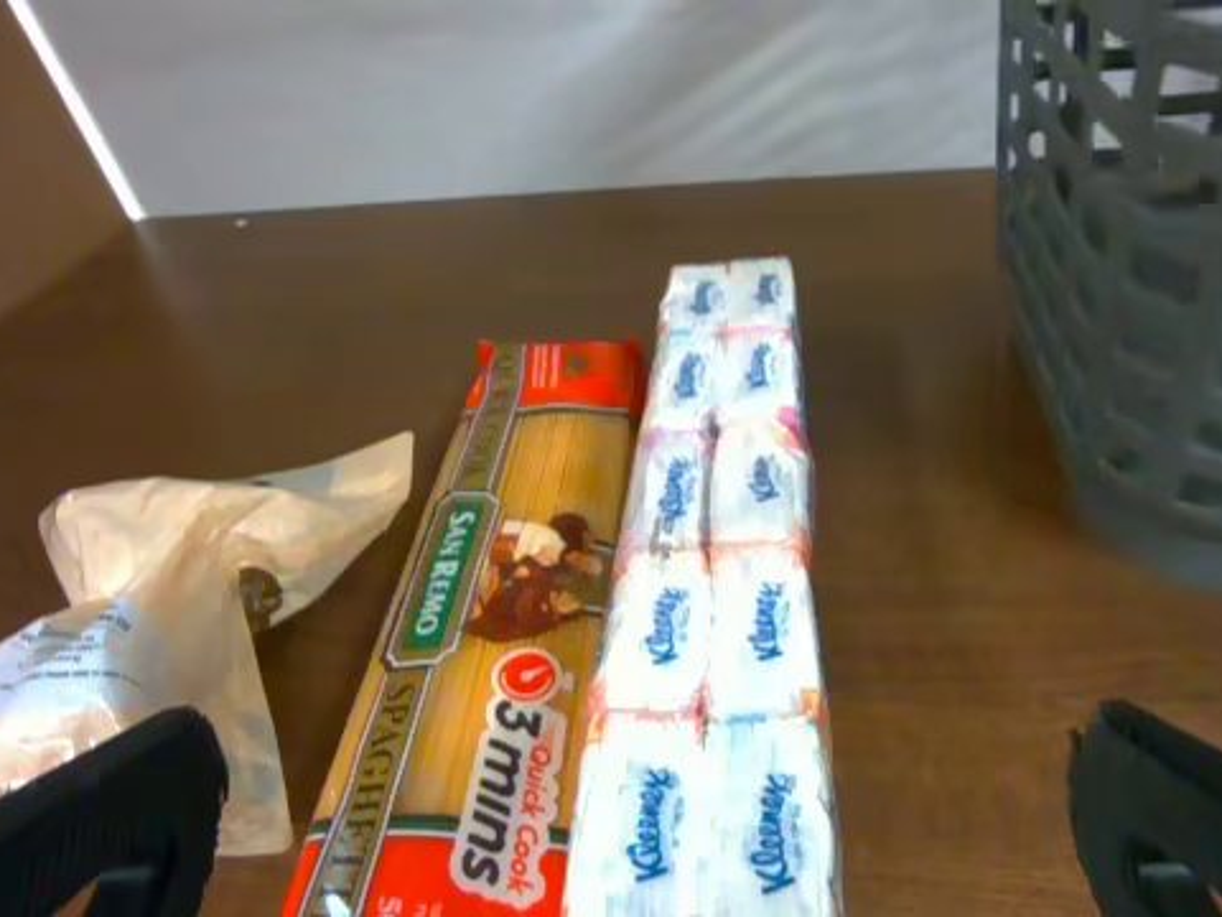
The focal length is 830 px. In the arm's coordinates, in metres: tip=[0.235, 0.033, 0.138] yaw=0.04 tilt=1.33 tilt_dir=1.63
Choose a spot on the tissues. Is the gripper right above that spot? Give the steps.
Tissues: at (698, 612)
Spot straight below the gripper: below the image
Gap right in the image ≈ -0.001 m
Gap up in the image ≈ 0.086 m
Image right, in the arm's axes = (cos(yaw), sin(yaw)) = (cos(0.04), sin(0.04)) = (0.999, 0.040)
Image up, in the arm's axes = (-sin(yaw), cos(yaw)) = (-0.040, 0.999)
Move = gap right × image right + gap up × image up = -0.001 × (0.999, 0.040) + 0.086 × (-0.040, 0.999) = (-0.004, 0.086) m
Target = tip + move = (0.235, 0.033) + (-0.004, 0.086) = (0.231, 0.119) m
Length of the move = √((-0.004)² + 0.086²) = 0.086 m
Lined up (within 0.02 m)? 0.086 ≥ 0.02, so no
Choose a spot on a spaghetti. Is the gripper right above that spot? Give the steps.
Spaghetti: at (492, 635)
Spot straight below the gripper: below the image
Gap right in the image ≈ -0.069 m
Gap up in the image ≈ 0.113 m
Image right, in the arm's axes = (cos(yaw), sin(yaw)) = (cos(0.04), sin(0.04)) = (0.999, 0.040)
Image up, in the arm's axes = (-sin(yaw), cos(yaw)) = (-0.040, 0.999)
Move = gap right × image right + gap up × image up = -0.069 × (0.999, 0.040) + 0.113 × (-0.040, 0.999) = (-0.073, 0.110) m
Target = tip + move = (0.235, 0.033) + (-0.073, 0.110) = (0.162, 0.143) m
Length of the move = √((-0.073)² + 0.110²) = 0.132 m
Lined up (within 0.02 m)? 0.132 ≥ 0.02, so no
